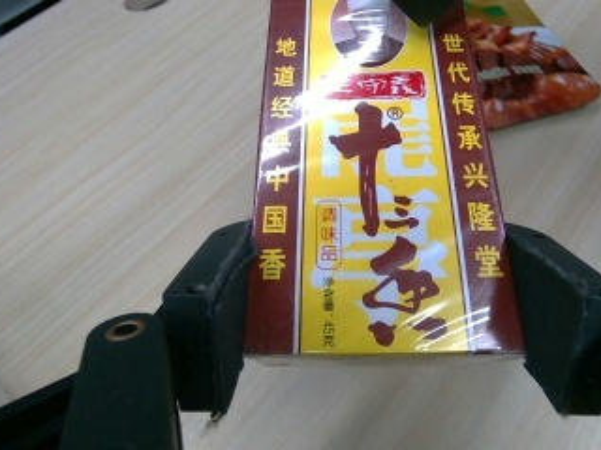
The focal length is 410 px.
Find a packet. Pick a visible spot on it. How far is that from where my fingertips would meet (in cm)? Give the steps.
Where the fingertips would meet: pixel (374, 252), depth: about 11.4 cm
Packet: pixel (380, 272), depth: about 8.4 cm
Forward = object depth - fingertip depth = 8.4 - 11.4 = -3.0 cm
Right of the fingertips: about -0.1 cm
Down from the fingertips: about 0.2 cm
Distance = sqrt(forward^2 + right^2 + down^2) = sqrt((-3.0)^2 + (-0.1)^2 + 0.2^2) = 3.0 cm
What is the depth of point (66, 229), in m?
0.233
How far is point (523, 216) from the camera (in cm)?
19.3
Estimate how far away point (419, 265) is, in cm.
8.4
